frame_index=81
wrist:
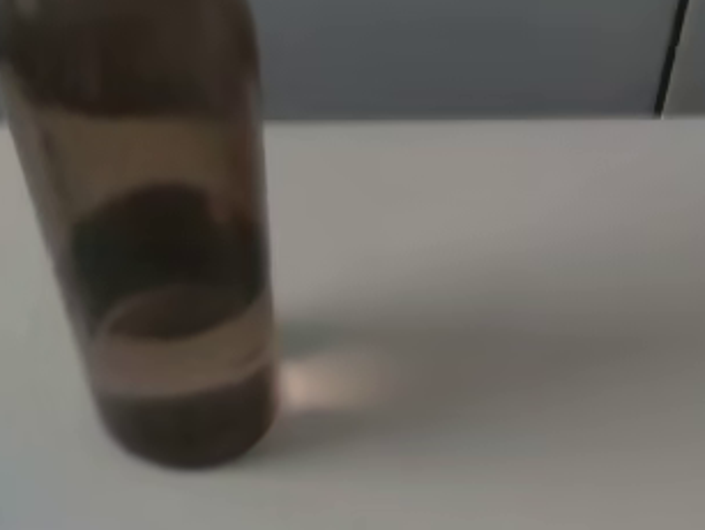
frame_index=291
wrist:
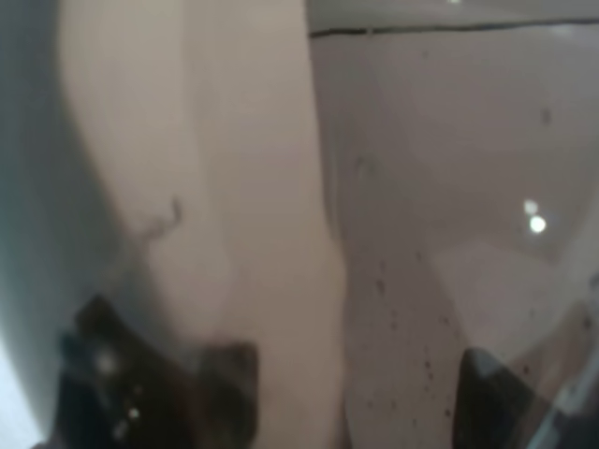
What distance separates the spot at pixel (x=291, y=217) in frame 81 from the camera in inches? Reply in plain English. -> Roughly 21.1 inches from the viewpoint.
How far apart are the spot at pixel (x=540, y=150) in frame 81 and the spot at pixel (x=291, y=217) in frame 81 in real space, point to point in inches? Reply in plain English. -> 4.0 inches
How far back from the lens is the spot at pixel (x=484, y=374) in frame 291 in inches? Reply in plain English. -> Roughly 4.2 inches.
